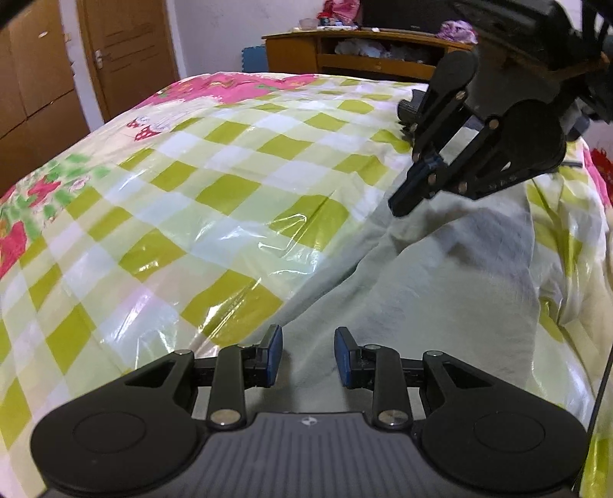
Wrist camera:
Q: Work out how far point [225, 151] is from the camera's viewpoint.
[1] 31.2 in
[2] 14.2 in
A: 2
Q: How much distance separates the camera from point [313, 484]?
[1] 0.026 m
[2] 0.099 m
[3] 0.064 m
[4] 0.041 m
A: 4
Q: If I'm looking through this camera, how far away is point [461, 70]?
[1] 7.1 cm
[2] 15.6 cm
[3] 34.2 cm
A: 2
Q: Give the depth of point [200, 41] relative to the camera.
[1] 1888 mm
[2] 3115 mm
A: 1
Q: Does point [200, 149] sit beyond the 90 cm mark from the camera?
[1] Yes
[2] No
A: 2
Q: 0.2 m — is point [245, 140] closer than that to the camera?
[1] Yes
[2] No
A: 2
